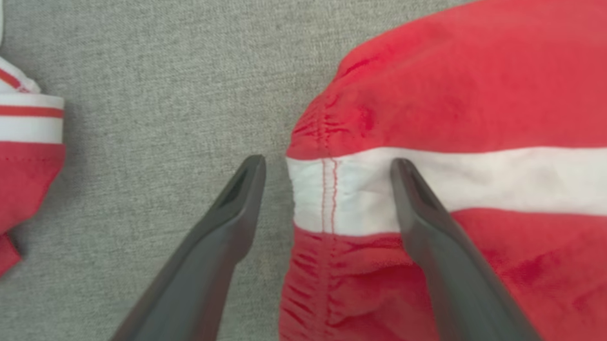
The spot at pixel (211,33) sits 12.7 cm from the camera.
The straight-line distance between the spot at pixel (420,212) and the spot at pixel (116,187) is 11.9 cm.
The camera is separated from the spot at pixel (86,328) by 13.8 cm.
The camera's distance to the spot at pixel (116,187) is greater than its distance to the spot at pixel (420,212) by 5.1 cm.
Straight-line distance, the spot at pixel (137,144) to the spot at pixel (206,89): 3.6 cm.
